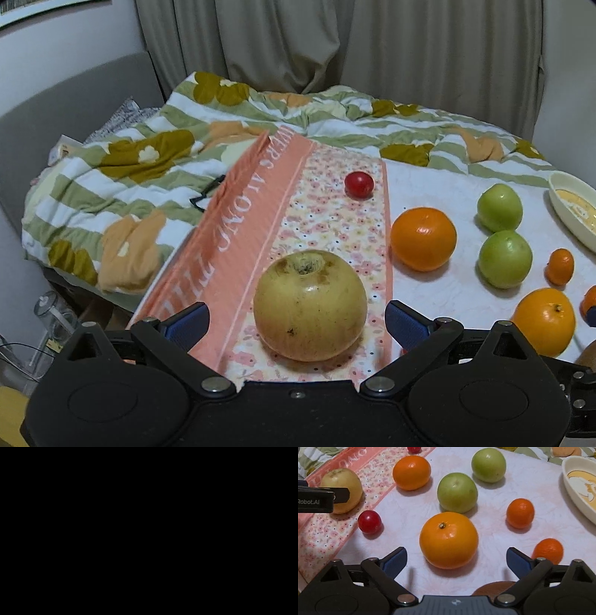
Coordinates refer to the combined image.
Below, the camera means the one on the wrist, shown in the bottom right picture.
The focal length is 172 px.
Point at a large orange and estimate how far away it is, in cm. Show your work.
Position in the image: (449, 539)
Edges: (421, 551), (476, 530)
Size in pixels = √((476 - 421)² + (551 - 530)²) = 59 px
Physical size ≈ 5.6 cm
Depth = focal length × physical size / size in pixels = 172 × 5.6 / 59 = 16.3 cm
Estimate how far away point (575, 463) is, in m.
0.29
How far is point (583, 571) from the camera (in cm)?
6.7
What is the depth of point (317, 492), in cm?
12.3
